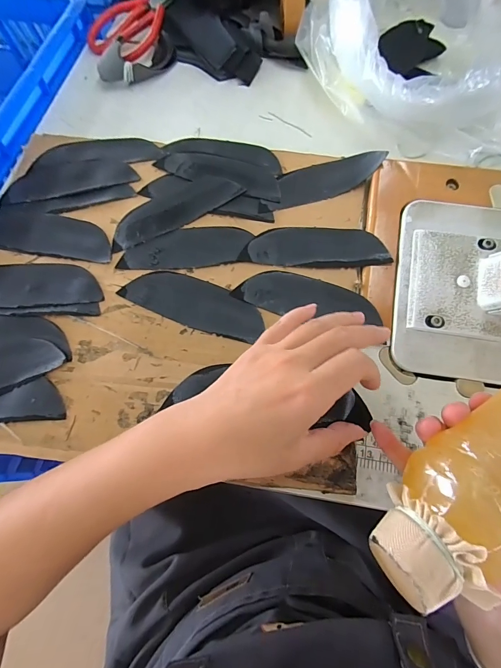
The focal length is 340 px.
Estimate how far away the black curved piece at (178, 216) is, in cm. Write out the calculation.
Opposite edges: (113, 240), (240, 185)
Physical size ≈ 14.9 cm
Size in pixels = √((240 − 113)² + (240 − 185)²) = 138 px
Depth = focal length × physical size / size in pixels = 340 × 14.9 / 138 = 36.7 cm
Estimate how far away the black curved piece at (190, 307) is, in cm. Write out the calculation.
Opposite edges: (132, 280), (263, 331)
Physical size ≈ 13.5 cm
Size in pixels = √((263 − 132)² + (331 − 280)²) = 141 px
Depth = focal length × physical size / size in pixels = 340 × 13.5 / 141 = 32.6 cm
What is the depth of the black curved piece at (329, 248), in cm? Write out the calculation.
Opposite edges: (246, 250), (388, 250)
Physical size ≈ 14.5 cm
Size in pixels = 388 − 246 = 142 px
Depth = focal length × physical size / size in pixels = 340 × 14.5 / 142 = 34.7 cm
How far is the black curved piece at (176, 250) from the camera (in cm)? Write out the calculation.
Opposite edges: (124, 252), (247, 245)
Physical size ≈ 12.7 cm
Size in pixels = √((247 − 124)² + (252 − 245)²) = 123 px
Depth = focal length × physical size / size in pixels = 340 × 12.7 / 123 = 35.1 cm
